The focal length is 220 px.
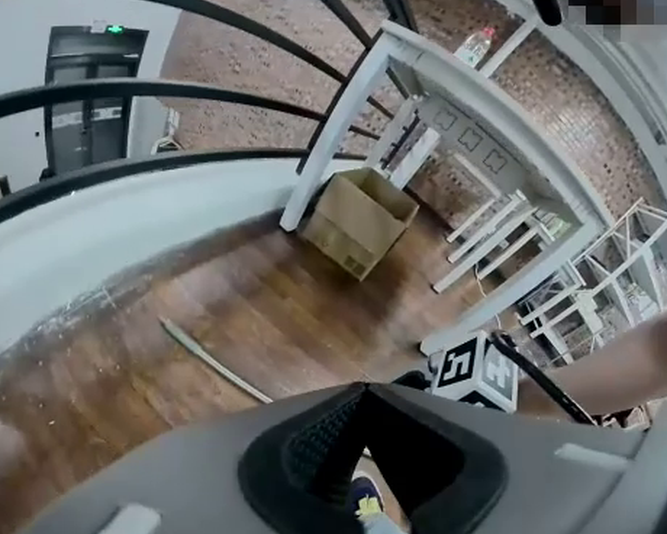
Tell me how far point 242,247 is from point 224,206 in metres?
0.146

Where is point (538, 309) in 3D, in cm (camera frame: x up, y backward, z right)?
(-41.0, -162.9, 205.0)

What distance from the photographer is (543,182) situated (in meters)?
0.518

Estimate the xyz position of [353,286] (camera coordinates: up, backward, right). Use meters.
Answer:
(-0.074, -0.830, 0.074)

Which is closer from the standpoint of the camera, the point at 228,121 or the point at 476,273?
the point at 476,273

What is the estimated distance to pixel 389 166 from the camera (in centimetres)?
223.3

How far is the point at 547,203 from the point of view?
60.4cm

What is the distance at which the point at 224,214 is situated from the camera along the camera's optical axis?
0.698m

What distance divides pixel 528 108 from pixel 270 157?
2.516 meters

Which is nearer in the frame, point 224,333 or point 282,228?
point 224,333

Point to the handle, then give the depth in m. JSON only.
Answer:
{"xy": [209, 359], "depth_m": 0.433}

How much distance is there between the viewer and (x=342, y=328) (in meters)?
0.667

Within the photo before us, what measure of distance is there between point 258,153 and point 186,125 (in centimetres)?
423.0

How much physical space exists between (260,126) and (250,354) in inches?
126.96

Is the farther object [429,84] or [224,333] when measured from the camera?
[429,84]

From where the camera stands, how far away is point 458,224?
2.177 metres

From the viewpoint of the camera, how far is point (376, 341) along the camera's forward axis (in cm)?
68.8

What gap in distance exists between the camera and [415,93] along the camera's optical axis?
741 millimetres
